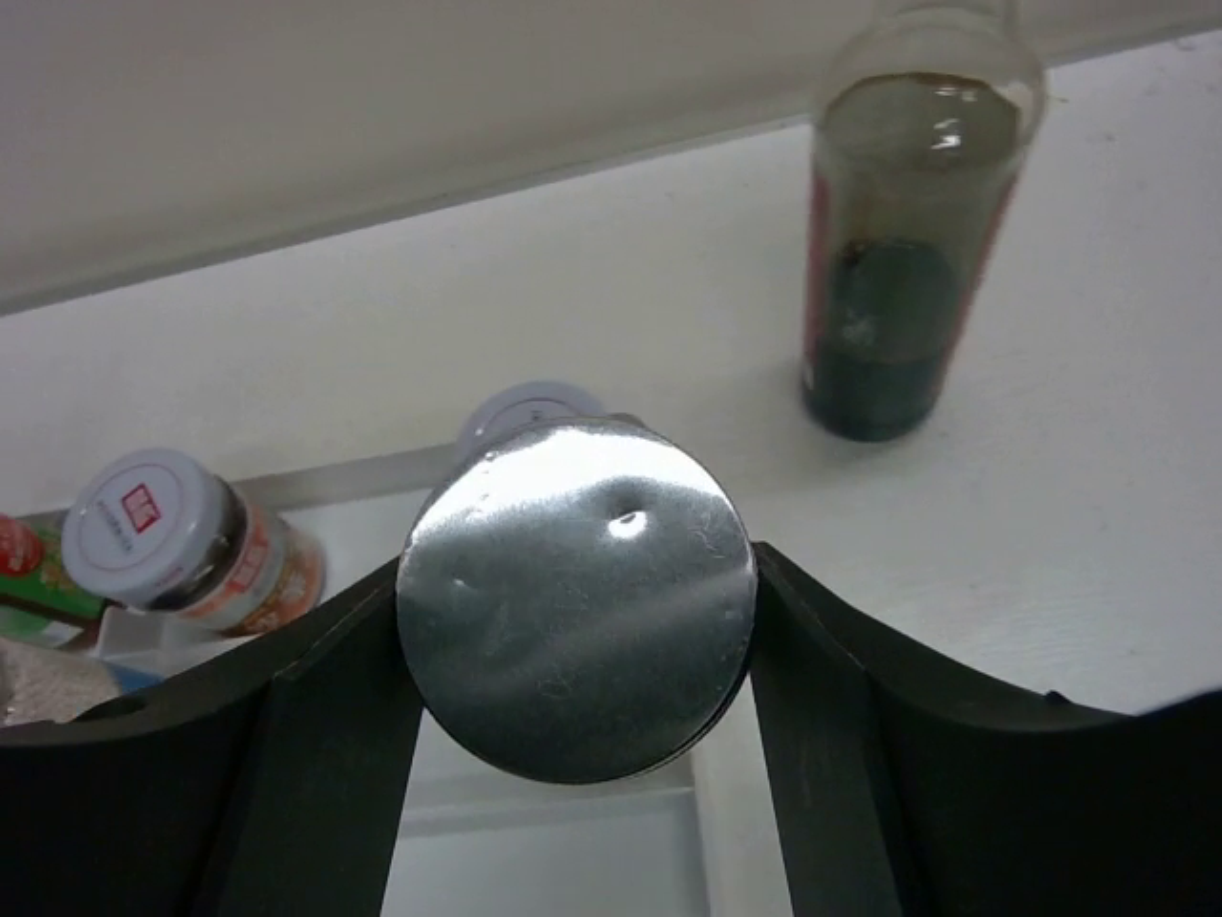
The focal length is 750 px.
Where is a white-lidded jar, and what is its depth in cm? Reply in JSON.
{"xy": [159, 535], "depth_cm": 28.4}
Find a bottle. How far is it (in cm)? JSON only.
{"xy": [930, 100], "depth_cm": 19.9}
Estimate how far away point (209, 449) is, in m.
0.43
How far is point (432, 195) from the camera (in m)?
0.49
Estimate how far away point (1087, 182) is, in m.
0.40
